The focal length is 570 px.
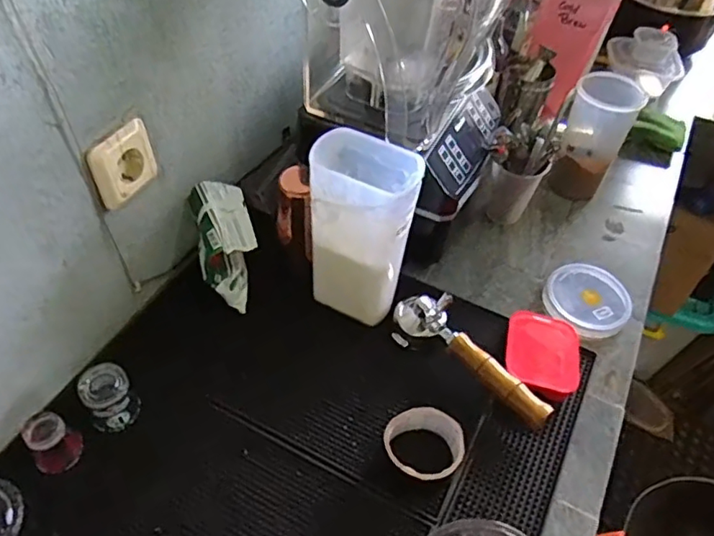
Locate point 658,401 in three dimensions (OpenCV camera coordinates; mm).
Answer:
(879, 389, 1647)

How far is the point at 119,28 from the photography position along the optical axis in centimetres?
54.1

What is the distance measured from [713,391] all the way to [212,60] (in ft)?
5.12

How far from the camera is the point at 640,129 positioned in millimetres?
1038

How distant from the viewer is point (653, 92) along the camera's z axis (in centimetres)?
113.4

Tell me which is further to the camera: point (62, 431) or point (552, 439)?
point (552, 439)

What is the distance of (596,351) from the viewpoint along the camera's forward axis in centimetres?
75.6

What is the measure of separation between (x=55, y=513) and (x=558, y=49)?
3.222 ft

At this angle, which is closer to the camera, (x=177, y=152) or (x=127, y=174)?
(x=127, y=174)

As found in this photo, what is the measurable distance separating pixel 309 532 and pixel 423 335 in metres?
0.27

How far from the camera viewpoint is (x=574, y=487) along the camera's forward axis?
0.64m

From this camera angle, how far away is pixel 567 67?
38.62 inches

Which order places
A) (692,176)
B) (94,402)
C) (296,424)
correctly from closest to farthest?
(94,402) → (296,424) → (692,176)

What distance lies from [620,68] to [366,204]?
82.9 centimetres

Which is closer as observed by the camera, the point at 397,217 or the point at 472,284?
the point at 397,217

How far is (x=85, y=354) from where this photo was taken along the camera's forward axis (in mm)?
671

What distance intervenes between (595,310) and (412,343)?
26.8cm

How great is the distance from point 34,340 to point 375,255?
376mm

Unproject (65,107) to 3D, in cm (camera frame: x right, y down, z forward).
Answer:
(-26.7, -14.7, 51.9)

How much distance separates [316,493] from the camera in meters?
0.61

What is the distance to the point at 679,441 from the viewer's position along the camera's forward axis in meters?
1.62

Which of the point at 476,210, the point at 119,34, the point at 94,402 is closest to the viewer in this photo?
the point at 119,34

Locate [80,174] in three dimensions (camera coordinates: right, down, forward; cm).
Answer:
(-27.6, -9.3, 56.5)
